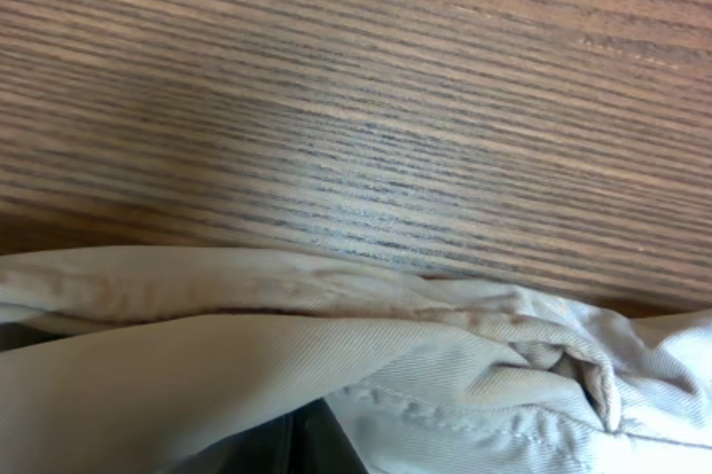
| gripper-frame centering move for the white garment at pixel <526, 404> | 6.0cm right, 2.7cm down |
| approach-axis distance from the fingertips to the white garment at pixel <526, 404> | 3.0cm |
